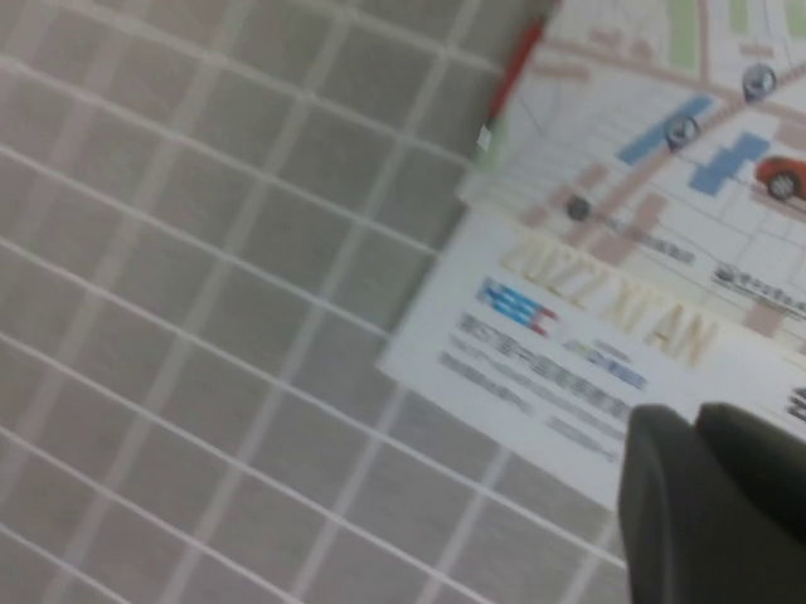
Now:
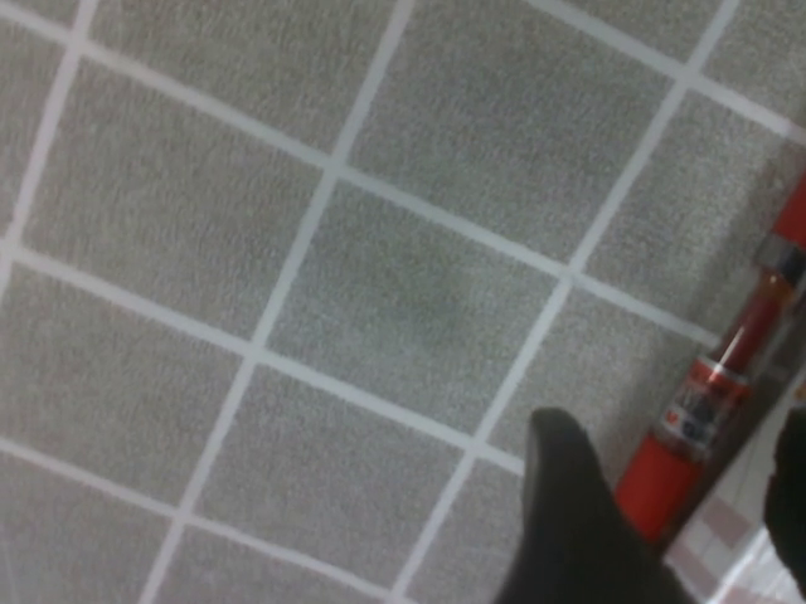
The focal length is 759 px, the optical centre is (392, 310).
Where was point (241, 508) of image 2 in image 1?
[316, 83]
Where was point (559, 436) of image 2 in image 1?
on the gripper
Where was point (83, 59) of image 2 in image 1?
out of view
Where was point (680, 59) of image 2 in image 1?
out of view
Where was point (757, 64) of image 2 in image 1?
out of view
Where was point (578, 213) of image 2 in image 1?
out of view
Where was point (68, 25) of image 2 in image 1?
out of view
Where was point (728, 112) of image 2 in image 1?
out of view
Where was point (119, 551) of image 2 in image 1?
[256, 111]
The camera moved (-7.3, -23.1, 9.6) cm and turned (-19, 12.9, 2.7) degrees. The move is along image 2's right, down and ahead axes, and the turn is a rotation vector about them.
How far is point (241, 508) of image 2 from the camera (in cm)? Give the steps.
In image 1: (316, 83)
Lens distortion: small
With the camera's turn undone = (316, 83) rotated by (19, -12.9, -2.7) degrees = (82, -250)
Disparity in y = -250 - 508 = -758 px
Pixels from centre = -250 - 310 = -560 px
Depth = (focal length × move down - pixels from centre × move ahead) / disparity = (759 × (-23.1) - (-560) × 9.6) / (-758) = (-17532.9 - (-5376)) / (-758) = -12156.9 / (-758) = 16.0 cm
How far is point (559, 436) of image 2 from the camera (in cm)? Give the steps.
In image 1: it moves with the camera, so can't triangulate
Estimated depth ≈ 10.1 cm
